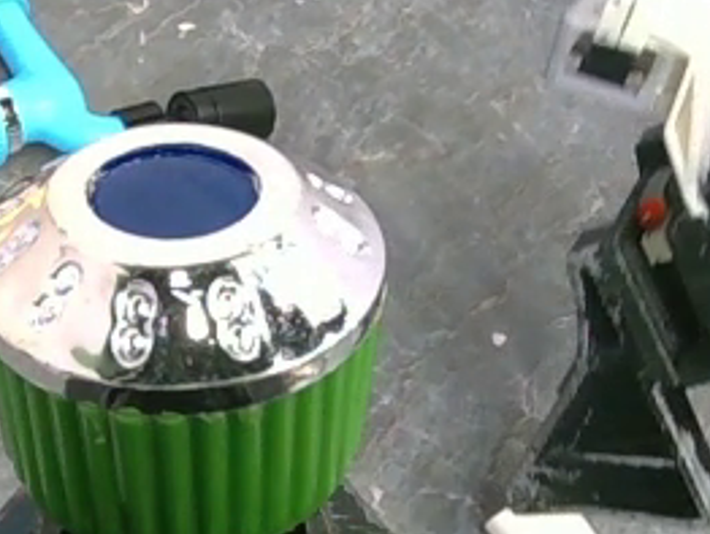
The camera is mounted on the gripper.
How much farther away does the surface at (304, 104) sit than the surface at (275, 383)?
Along the optical axis, the surface at (304, 104) lies beyond the surface at (275, 383) by 0.417 m.
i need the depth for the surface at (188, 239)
The camera sees the surface at (188, 239) at a depth of 0.088 m.
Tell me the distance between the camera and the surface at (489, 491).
The distance between the lens and the surface at (489, 491) is 0.442 m.
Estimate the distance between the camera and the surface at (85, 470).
The surface at (85, 470) is at a depth of 0.090 m.
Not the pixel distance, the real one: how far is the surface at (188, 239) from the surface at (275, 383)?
The direct distance between the surface at (188, 239) and the surface at (275, 383) works out to 0.014 m.
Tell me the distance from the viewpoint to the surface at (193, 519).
From the look of it, the surface at (193, 519) is 0.092 m from the camera.
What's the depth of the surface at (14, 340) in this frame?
From the viewpoint of this photo, the surface at (14, 340) is 0.085 m away.
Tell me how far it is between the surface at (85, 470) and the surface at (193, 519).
The surface at (85, 470) and the surface at (193, 519) sit about 0.011 m from each other.
